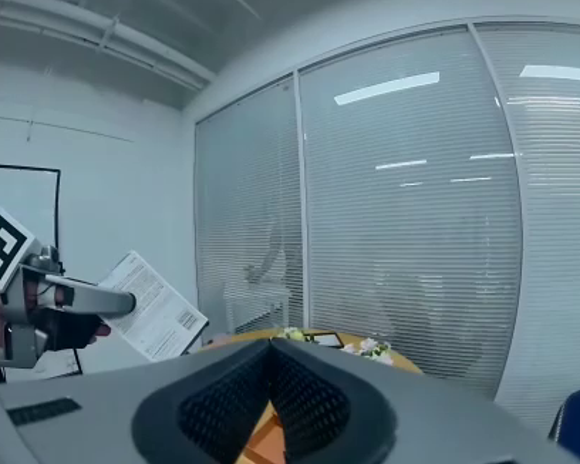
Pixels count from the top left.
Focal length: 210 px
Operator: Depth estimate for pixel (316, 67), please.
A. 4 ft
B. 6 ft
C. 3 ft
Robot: A.
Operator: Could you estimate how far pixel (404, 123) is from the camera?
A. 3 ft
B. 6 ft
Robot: A.
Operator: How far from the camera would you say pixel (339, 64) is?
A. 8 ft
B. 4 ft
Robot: B.
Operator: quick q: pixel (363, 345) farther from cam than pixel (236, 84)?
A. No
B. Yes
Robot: A.
